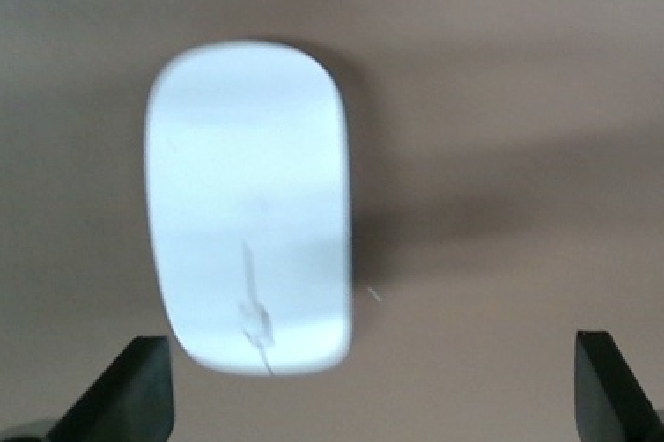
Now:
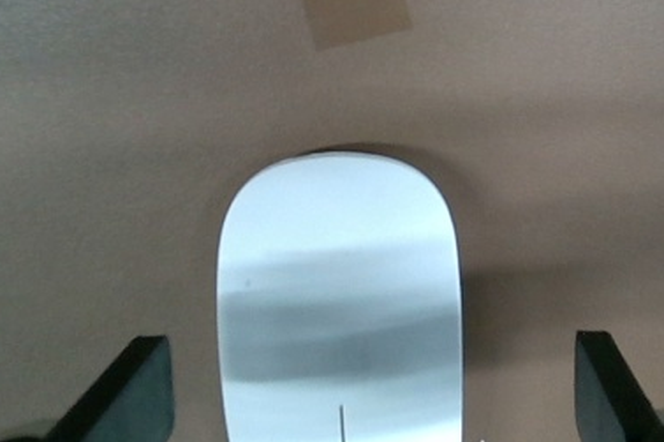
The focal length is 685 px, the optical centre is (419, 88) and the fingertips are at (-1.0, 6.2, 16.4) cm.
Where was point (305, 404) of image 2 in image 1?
[220, 250]
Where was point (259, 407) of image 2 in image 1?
[184, 251]
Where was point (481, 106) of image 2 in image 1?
[370, 8]
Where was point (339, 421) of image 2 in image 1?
[244, 256]
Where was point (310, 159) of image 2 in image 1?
[226, 46]
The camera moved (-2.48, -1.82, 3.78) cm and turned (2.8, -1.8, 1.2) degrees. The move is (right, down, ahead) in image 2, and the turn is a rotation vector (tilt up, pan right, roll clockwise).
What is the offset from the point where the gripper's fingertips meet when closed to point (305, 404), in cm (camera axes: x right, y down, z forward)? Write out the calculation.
In image 1: (220, 250)
Lens distortion: small
Without the rotation = (220, 250) rotated by (-2.8, 1.8, -1.2) degrees = (245, 288)
Parallax in y = 288 - 404 = -116 px
Pixels from centre = 288 - 88 = 200 px
Depth = (focal length × move down - pixels from centre × move ahead) / parallax = (685 × (-1.82) - 200 × 3.78) / (-116) = (-1246.7 - 756) / (-116) = -2002.7 / (-116) = 17.3 cm
Right of the camera = (x - centre x) × depth / focal length = (305 - 419) × 17.3 / 685 = -2.9 cm
Down from the camera = (y - centre y) × depth / focal length = (404 - 88) × 17.3 / 685 = 8.0 cm
From the fingertips = (right, down, depth) - fingertips = (-2.9, 8.0, 17.3) - (-1.0, 6.2, 16.4) = (-1.9, 1.8, 0.9) cm
Would closing now pinch that exact spot? no
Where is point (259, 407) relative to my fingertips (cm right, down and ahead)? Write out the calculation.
In image 1: (184, 251)
Lens distortion: small
Without the rotation = (184, 251) rotated by (-2.8, 1.8, -1.2) degrees = (209, 290)
Parallax in y = 290 - 407 = -117 px
Pixels from centre = 290 - 88 = 202 px
Depth = (focal length × move down - pixels from centre × move ahead) / parallax = (685 × (-1.82) - 202 × 3.78) / (-117) = (-1246.7 - 763.56) / (-117) = -2010.26 / (-117) = 17.2 cm
Right of the camera = (x - centre x) × depth / focal length = (259 - 419) × 17.2 / 685 = -4.0 cm
Down from the camera = (y - centre y) × depth / focal length = (407 - 88) × 17.2 / 685 = 8.0 cm
From the fingertips = (right, down, depth) - fingertips = (-4.0, 8.0, 17.2) - (-1.0, 6.2, 16.4) = (-3.0, 1.8, 0.8) cm
Would closing now pinch that exact spot? no
